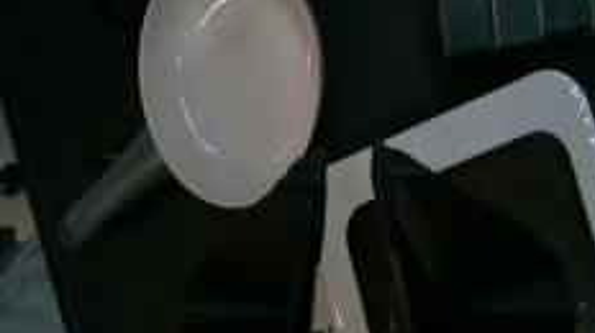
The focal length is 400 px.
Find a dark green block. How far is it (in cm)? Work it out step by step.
Pixel: (465, 26)
Endpoints: (438, 10), (487, 5)
Size in the image = sqrt((487 - 438)^2 + (10 - 5)^2) = 49 px
True size: about 2.3 cm
Depth = focal length * true size / size in the image = 400 * 2.3 / 49 = 18.8 cm
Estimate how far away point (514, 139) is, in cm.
19.9
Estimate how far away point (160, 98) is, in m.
0.239
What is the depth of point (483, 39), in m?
0.198
